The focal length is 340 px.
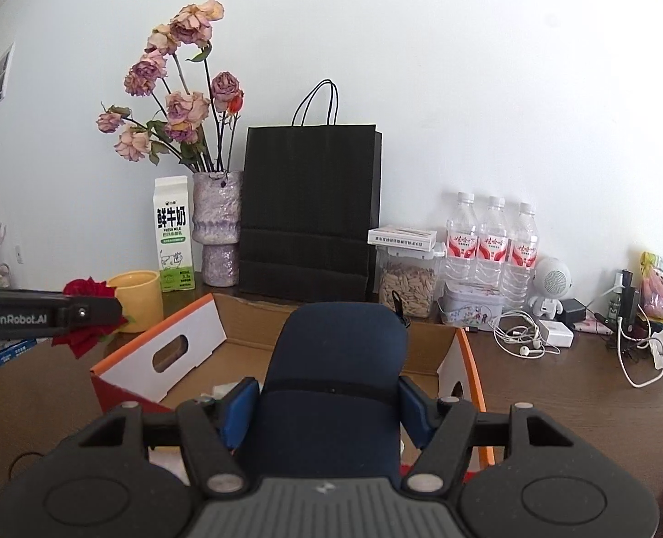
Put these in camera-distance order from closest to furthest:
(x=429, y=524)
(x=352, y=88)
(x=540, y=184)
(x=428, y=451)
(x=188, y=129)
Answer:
(x=429, y=524) < (x=428, y=451) < (x=188, y=129) < (x=540, y=184) < (x=352, y=88)

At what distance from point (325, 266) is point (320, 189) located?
0.139m

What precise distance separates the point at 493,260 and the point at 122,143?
73.4 centimetres

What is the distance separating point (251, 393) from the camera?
0.119m

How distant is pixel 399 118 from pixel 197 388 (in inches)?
23.22

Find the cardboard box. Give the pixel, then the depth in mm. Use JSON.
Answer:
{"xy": [418, 344], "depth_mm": 394}

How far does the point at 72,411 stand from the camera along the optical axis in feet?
0.893

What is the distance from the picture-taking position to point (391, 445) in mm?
109

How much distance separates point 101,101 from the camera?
2.596ft

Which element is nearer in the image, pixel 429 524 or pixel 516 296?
pixel 429 524

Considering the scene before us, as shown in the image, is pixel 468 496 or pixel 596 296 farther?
pixel 596 296

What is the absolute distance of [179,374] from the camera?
0.353 metres

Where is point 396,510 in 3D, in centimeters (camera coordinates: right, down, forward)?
(1.1, 3.9, 4.5)

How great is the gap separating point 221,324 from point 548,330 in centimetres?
52.5

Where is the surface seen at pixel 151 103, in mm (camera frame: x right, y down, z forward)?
(-478, -462, 749)

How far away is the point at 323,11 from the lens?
59.4 centimetres

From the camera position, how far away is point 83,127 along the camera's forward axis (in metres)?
0.832

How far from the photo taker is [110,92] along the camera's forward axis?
776mm
